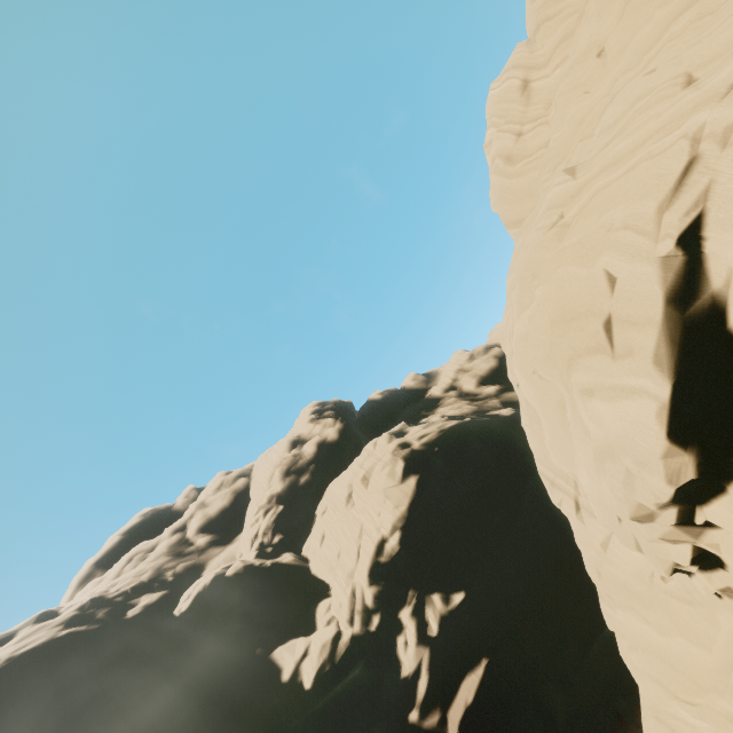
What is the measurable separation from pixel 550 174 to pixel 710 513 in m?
15.8

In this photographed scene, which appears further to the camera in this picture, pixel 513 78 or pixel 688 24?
pixel 513 78

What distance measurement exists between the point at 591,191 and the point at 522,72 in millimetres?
16931

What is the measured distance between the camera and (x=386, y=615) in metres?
43.6

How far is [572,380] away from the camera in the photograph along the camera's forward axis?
11977mm

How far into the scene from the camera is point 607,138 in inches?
484

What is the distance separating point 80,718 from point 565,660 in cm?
5891

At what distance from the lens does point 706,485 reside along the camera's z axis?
999 centimetres

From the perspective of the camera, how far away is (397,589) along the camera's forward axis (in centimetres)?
4397

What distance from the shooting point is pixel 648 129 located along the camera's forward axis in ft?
33.7

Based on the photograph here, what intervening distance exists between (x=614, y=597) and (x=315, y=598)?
4287 cm

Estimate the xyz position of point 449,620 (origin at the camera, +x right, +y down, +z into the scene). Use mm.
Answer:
(9147, 27947, 40375)

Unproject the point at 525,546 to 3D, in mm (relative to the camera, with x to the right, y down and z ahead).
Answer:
(19490, 22164, 45031)

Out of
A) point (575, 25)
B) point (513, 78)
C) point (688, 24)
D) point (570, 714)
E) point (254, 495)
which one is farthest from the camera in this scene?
point (254, 495)

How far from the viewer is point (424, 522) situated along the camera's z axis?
152ft

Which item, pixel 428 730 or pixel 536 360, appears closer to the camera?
pixel 536 360

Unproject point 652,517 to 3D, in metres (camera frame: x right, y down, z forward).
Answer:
(8.98, 4.73, 11.52)

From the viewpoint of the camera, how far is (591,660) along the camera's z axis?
38.0 meters

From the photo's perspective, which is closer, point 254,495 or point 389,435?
point 389,435

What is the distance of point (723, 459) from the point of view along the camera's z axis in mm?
9516

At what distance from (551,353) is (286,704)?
51.1 m

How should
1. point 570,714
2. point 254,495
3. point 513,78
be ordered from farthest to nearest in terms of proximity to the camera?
point 254,495, point 570,714, point 513,78

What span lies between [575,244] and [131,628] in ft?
242
